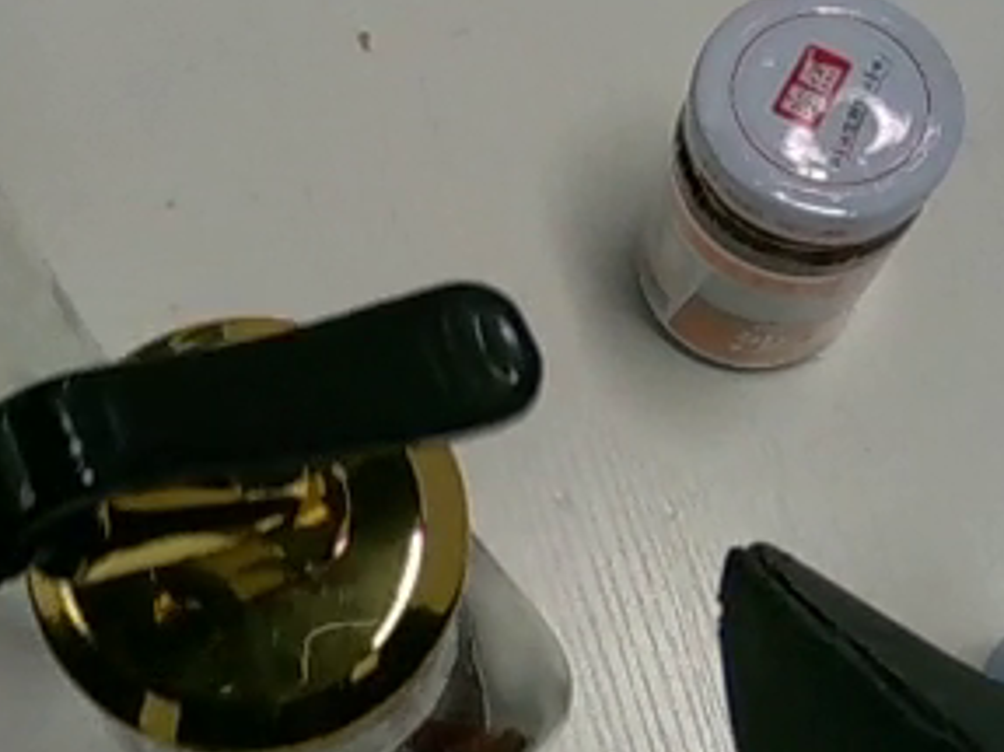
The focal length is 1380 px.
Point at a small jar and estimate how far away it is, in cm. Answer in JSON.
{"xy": [820, 127], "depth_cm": 30.5}
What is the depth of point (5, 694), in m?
0.363
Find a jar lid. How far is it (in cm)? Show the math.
Position in the image: (239, 617)
Edges: (54, 649), (464, 579)
Apparent size = √((464 − 54)² + (649 − 579)²) = 416 px
True size ≈ 3.4 cm
Depth = focal length × true size ÷ apparent size = 1380 × 3.4 ÷ 416 = 11.3 cm
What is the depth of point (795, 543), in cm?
37.1
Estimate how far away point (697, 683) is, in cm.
35.9
